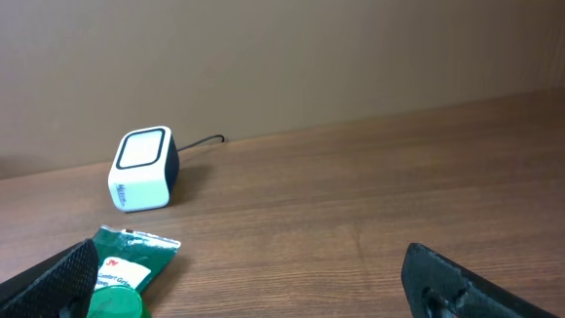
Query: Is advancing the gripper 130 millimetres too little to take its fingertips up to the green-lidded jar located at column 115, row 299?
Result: nope
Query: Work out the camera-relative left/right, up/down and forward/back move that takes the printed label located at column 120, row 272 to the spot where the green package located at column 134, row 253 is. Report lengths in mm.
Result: right: 4 millimetres / up: 10 millimetres / forward: 30 millimetres
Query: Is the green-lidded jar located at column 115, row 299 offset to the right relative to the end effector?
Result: nope
